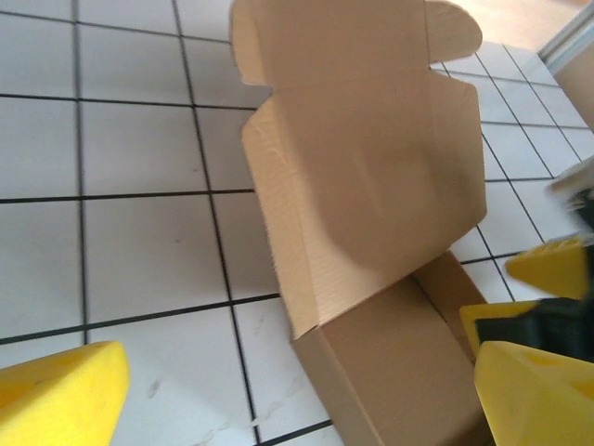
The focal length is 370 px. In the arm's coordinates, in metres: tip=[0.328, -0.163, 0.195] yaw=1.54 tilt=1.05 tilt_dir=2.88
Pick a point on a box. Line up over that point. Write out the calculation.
Box: at (399, 372)
Where the gripper would land: (196, 410)
Offset right in the image ≈ 0.162 m
Offset up in the image ≈ 0.033 m
Image right, in the arm's axes = (cos(yaw), sin(yaw)) = (cos(1.54), sin(1.54)) = (0.031, 1.000)
Image up, in the arm's axes = (-sin(yaw), cos(yaw)) = (-1.000, 0.031)
Move = offset right × image right + offset up × image up = 0.162 × (0.031, 1.000) + 0.033 × (-1.000, 0.031) = (-0.028, 0.163) m
Goal = tip + move = (0.328, -0.163) + (-0.028, 0.163) = (0.300, 0.000) m
Distance to move = √((-0.028)² + 0.163²) = 0.165 m
Lined up already (within 0.02 m)? 0.165 ≥ 0.02, so no
